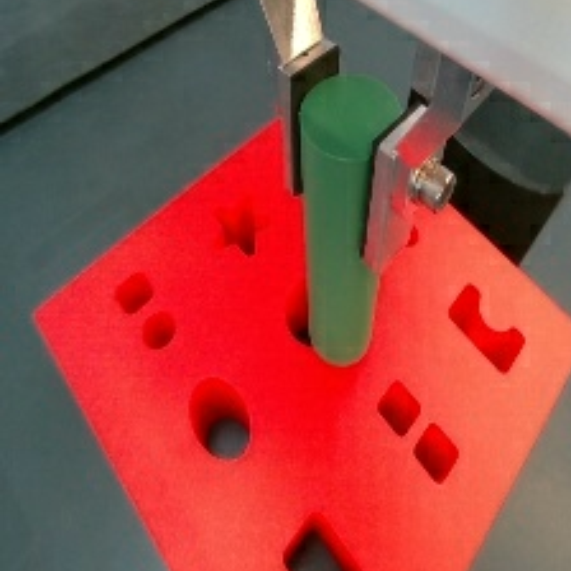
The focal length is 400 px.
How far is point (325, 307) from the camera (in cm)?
16.6
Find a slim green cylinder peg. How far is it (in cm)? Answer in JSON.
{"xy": [340, 121], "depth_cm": 12.4}
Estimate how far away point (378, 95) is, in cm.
12.9
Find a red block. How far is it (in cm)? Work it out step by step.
Pixel: (404, 460)
Opposite edges: (148, 532), (498, 252)
Size in pixels = √((498 − 148)² + (532 − 252)²) = 448 px
Actual size ≈ 22.9 cm
Depth = focal length × actual size / size in pixels = 400 × 22.9 / 448 = 20.4 cm
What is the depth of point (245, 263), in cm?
24.0
